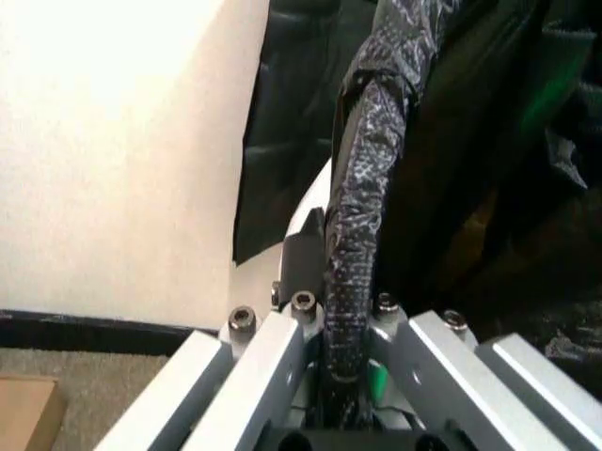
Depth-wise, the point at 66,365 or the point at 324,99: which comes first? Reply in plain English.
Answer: The point at 324,99 is closer to the camera.
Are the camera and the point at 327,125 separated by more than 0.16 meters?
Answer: Yes
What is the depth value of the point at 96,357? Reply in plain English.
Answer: I'd estimate 0.454 meters.
